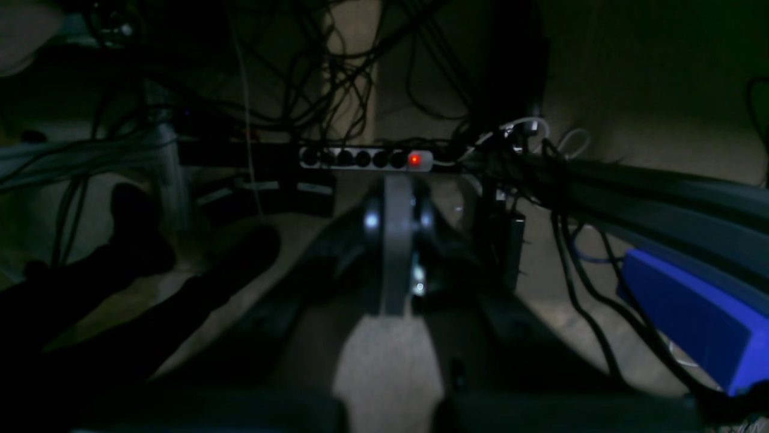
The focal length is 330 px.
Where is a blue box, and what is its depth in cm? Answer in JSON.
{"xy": [691, 319], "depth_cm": 19.5}
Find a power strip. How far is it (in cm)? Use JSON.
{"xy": [367, 159], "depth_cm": 76.2}
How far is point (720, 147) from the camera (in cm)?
76.4
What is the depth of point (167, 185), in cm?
84.2
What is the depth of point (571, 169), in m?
0.36
